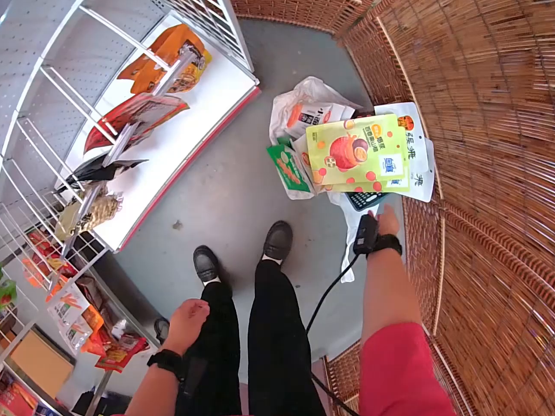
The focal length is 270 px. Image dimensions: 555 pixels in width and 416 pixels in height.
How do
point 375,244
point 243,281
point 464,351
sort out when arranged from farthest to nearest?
point 243,281 → point 464,351 → point 375,244

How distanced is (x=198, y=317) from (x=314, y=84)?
700 mm

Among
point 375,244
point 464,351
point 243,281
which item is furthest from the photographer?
point 243,281

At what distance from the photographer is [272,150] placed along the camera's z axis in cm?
81.1

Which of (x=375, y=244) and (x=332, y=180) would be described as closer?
(x=375, y=244)

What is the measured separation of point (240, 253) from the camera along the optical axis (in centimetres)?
95.1

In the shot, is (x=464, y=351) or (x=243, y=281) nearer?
(x=464, y=351)

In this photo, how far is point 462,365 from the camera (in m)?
0.525

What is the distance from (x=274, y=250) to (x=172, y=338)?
543 mm

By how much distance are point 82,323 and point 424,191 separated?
46.22 inches

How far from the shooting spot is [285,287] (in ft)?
2.709

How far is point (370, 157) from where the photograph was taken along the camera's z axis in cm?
60.2

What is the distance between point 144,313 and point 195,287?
312 mm

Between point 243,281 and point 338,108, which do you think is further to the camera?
point 243,281

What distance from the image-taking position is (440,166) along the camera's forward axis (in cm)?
52.2

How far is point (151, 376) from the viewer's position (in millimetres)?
307

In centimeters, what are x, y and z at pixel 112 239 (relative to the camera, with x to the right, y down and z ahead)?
(-56.1, 9.9, 76.6)

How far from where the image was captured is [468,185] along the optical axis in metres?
0.435

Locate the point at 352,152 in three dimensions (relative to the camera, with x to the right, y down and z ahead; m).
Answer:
(0.178, -0.134, 0.605)

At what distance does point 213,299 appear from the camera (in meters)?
0.847

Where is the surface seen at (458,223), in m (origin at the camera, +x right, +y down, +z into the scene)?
(0.427, 0.026, 0.516)

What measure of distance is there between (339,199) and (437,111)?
481 millimetres

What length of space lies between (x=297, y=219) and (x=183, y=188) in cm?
41.0
